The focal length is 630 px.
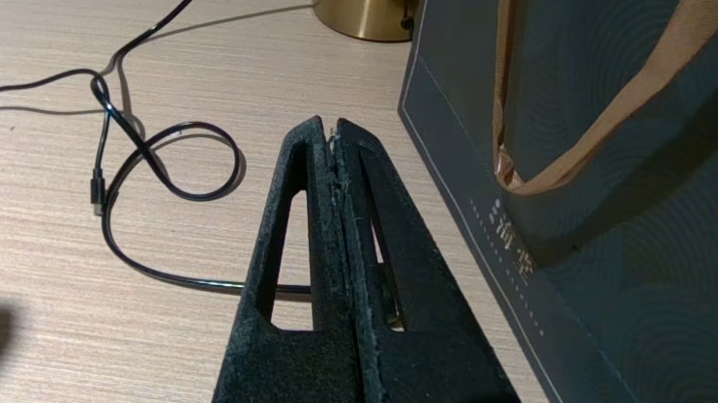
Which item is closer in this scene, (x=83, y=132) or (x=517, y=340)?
(x=517, y=340)

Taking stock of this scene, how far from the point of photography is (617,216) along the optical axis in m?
0.25

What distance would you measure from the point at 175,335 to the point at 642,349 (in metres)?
0.21

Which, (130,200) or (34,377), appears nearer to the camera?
(34,377)

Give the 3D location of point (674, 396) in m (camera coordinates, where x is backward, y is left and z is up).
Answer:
(-0.241, -0.110, -0.069)

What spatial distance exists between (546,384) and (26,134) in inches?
13.79

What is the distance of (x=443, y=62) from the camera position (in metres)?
0.37

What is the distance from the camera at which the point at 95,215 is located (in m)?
0.36

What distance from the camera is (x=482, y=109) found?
339 mm

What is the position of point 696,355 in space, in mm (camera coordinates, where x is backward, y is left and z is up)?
(-228, -112, -51)

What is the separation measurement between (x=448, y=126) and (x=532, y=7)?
0.12 m

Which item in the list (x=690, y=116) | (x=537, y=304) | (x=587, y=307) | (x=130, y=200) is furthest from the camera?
(x=130, y=200)

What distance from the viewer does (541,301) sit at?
0.32 metres

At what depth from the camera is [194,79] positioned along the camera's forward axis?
46.2 centimetres

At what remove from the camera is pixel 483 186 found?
35.5 cm

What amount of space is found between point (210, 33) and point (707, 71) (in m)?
0.40

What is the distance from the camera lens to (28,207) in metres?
0.36

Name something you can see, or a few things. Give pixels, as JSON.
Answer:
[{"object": "dark bag", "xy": [672, 100]}]
